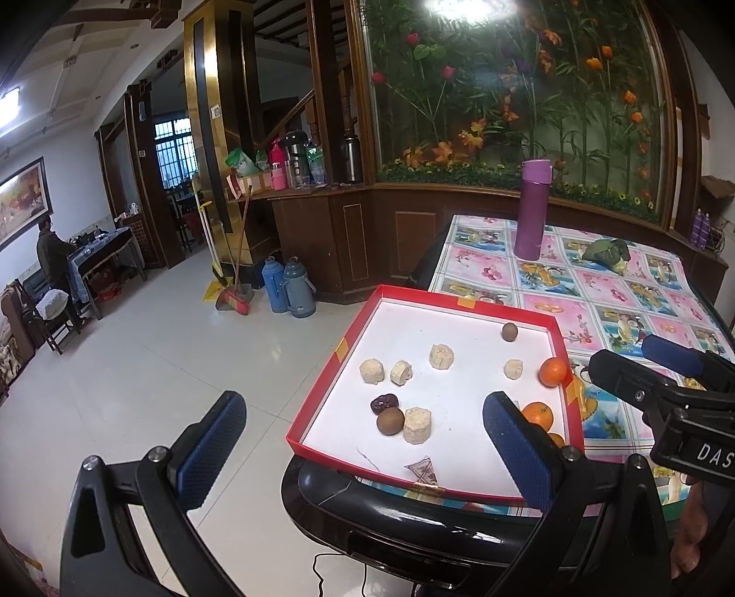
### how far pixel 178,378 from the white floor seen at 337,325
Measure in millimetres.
1028

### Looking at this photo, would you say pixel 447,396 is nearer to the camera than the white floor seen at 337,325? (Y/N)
Y.

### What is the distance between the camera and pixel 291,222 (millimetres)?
1624

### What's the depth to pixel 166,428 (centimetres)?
108.1

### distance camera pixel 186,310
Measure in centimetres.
201.6

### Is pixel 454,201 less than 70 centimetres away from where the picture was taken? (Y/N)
N.

